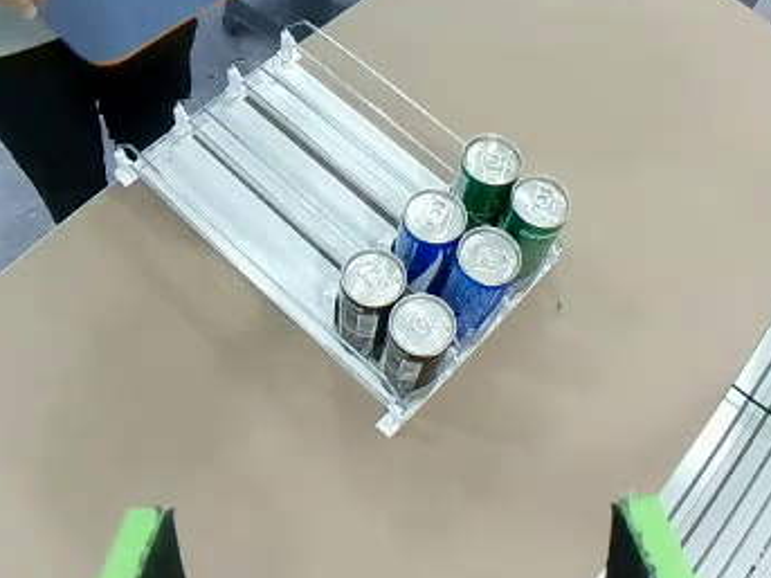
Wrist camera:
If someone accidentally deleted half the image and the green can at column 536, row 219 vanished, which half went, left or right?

right

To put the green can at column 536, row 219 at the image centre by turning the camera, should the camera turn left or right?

right

